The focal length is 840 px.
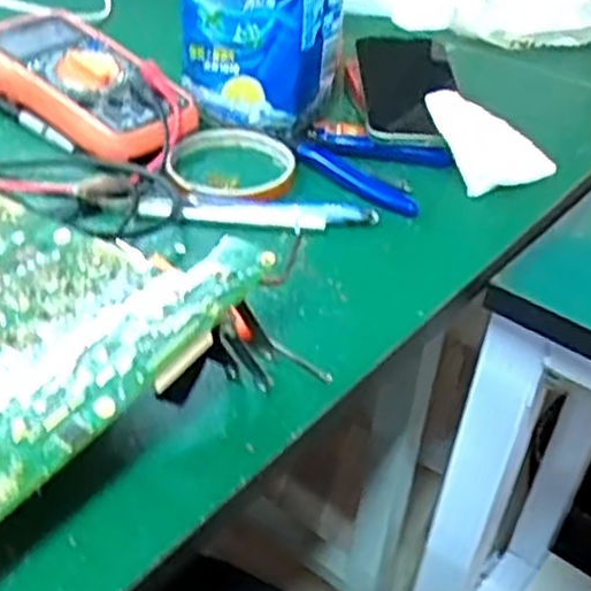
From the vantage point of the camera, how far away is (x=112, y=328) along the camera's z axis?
0.34 m

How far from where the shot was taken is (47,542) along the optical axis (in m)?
0.33

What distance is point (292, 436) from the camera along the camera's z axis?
378 millimetres

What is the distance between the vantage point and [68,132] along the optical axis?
56.5 cm

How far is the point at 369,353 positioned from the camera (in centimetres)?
43.0

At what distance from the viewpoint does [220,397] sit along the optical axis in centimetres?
39.7

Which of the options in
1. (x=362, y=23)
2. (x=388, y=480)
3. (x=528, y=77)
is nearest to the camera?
(x=528, y=77)

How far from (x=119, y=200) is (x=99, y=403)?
22.8cm

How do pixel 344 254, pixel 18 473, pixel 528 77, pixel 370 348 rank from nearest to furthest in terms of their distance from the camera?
pixel 18 473
pixel 370 348
pixel 344 254
pixel 528 77

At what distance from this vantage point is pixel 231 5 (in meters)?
0.55

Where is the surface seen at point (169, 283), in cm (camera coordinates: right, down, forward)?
(-5.3, -0.5, 35.5)

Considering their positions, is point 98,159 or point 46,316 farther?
point 98,159

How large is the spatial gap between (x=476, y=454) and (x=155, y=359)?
372mm

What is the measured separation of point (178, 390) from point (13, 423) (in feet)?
0.25

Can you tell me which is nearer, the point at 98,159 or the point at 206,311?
the point at 206,311

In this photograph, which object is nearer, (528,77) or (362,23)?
(528,77)

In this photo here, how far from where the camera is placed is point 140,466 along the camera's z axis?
1.197 ft

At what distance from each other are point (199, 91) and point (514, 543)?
717 mm

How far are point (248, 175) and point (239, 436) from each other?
0.797 feet

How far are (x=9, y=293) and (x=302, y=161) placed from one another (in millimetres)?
253

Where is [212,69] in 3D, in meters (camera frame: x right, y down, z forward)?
(-0.057, -0.154, 0.581)

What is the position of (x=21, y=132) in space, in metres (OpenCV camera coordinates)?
(-0.190, -0.113, 0.583)

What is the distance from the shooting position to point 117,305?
34.9 centimetres
